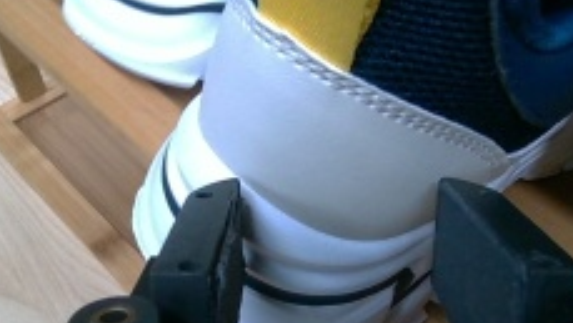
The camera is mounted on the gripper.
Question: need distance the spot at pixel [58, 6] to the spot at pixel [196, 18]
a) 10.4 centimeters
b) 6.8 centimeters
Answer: b

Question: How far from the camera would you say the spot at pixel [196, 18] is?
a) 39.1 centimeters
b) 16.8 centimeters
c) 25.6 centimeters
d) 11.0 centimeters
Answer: b

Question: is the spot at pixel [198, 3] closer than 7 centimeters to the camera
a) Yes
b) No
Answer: b

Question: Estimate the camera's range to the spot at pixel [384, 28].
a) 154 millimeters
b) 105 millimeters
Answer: b

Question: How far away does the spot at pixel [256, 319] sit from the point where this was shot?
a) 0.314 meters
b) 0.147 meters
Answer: b

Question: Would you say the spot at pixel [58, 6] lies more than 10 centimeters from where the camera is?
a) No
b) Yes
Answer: b

